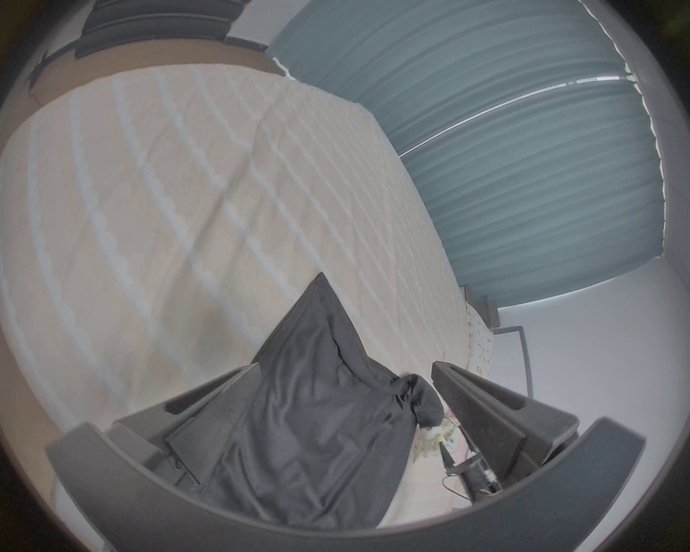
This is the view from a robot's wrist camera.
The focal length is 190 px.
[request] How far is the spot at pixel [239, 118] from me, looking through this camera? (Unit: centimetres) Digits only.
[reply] 23.7
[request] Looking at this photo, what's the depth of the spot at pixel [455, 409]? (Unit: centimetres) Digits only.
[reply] 6.5
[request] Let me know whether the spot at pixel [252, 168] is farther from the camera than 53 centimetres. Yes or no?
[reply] No
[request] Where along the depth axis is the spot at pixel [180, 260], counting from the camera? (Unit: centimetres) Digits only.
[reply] 15.4
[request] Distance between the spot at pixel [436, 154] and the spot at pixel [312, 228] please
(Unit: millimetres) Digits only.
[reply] 1351
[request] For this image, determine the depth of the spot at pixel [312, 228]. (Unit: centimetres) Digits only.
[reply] 31.1
